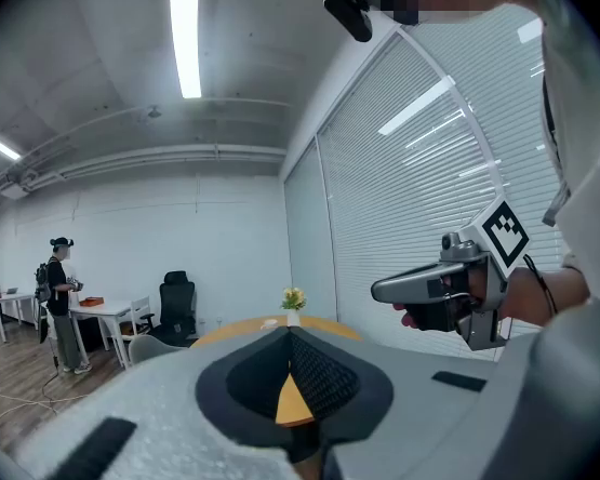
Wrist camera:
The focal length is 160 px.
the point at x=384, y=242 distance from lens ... 923 mm
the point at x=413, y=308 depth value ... 178 mm
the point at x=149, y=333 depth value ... 1309 mm
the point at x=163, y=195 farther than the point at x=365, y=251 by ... 1039 mm
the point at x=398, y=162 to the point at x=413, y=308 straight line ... 899 mm
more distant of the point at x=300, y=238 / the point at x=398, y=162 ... The point at x=300, y=238
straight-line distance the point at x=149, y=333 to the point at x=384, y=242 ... 2558 mm
